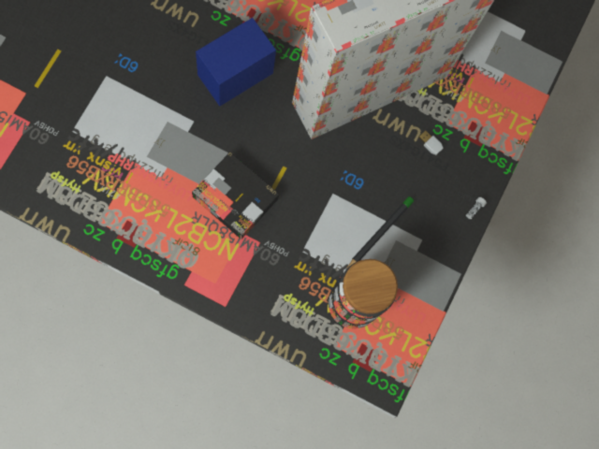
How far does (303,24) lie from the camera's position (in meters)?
1.199

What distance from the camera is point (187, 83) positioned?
116.8 centimetres

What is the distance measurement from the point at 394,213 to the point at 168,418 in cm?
87.0

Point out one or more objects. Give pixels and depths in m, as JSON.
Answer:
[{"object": "USB stick", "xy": [430, 142], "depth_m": 1.167}, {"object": "block", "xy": [236, 61], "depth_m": 1.100}]

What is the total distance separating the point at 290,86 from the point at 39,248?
2.941 feet

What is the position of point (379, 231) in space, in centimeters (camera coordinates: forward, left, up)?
(113.5, -10.0, -0.9)

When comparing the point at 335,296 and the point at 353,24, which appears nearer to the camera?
the point at 353,24

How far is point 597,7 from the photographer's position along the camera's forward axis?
2092mm

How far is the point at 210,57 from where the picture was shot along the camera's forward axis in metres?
1.098

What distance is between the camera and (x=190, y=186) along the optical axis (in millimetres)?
1138

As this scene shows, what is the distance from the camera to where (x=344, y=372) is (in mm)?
1102

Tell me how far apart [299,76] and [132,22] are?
0.839ft

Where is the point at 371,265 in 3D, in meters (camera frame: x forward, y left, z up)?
(0.987, -0.078, -0.044)

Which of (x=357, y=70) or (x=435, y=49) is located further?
(x=435, y=49)

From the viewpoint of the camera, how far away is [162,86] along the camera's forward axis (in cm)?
116.5

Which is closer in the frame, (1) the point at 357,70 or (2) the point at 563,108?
(1) the point at 357,70

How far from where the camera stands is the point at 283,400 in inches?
72.35

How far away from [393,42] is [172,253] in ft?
1.247
